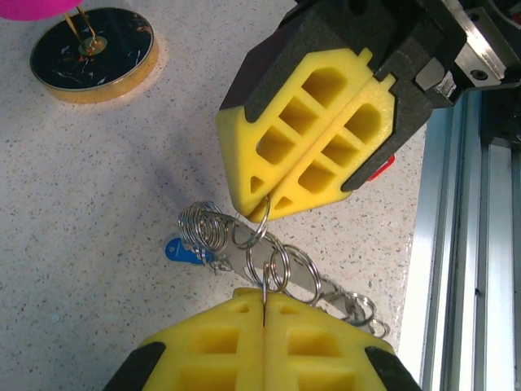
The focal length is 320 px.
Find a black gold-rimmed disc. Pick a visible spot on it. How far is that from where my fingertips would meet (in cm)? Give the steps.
Where the fingertips would meet: pixel (264, 311), depth ≈ 9.3 cm
Black gold-rimmed disc: pixel (78, 77), depth ≈ 37.1 cm
Ahead = object depth - fingertip depth = 37.1 - 9.3 = 27.8 cm
Right of the fingertips ≈ -21.6 cm
Down from the fingertips ≈ -17.3 cm
Total distance = sqrt(ahead^2 + right^2 + down^2) = sqrt(27.8^2 + (-21.6)^2 + (-17.3)^2) = 39.2 cm
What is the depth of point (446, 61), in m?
0.096
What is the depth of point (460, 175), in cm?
32.2
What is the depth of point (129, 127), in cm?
36.1
